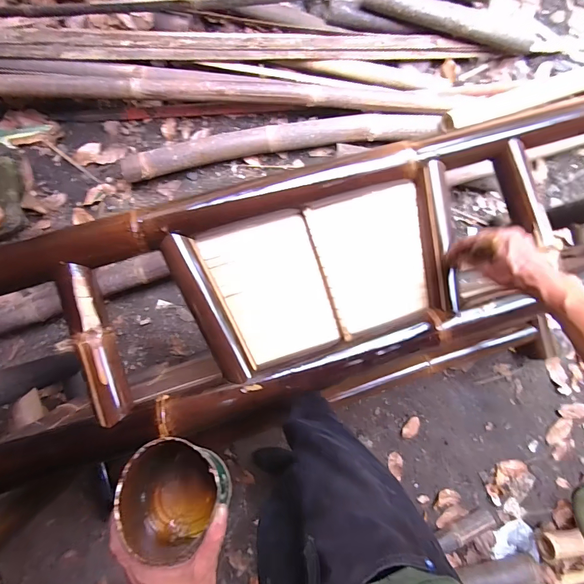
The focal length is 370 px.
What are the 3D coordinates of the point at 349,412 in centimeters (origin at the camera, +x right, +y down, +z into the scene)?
(18.5, 39.0, 119.0)

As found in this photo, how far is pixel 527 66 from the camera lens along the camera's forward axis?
123.4 cm

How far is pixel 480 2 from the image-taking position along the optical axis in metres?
1.133

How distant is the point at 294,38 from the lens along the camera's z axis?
3.559ft

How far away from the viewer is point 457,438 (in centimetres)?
123.7

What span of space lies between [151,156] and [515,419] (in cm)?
143.9

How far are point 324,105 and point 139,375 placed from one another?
0.980 meters

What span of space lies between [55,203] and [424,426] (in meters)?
1.360

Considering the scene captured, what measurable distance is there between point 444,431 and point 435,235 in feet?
2.828

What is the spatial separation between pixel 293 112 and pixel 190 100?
0.306 m

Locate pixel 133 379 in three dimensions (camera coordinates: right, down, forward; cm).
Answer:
(-47.3, 26.1, 110.3)

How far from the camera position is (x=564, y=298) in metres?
0.406

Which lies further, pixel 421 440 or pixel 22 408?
pixel 421 440

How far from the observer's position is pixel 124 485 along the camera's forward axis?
0.361 metres

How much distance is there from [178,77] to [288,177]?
597mm

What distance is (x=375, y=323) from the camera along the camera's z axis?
63.7cm

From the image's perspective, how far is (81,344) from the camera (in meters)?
0.554

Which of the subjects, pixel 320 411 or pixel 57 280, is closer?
pixel 57 280

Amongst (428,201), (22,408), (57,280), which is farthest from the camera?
(22,408)

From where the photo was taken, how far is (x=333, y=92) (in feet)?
3.576

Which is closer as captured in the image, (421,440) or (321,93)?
(321,93)

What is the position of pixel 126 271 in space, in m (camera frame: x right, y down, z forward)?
(-0.463, -0.057, 1.034)

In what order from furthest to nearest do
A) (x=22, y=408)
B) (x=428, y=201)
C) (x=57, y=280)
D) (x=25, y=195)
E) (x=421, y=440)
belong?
(x=421, y=440) > (x=25, y=195) > (x=22, y=408) > (x=428, y=201) > (x=57, y=280)
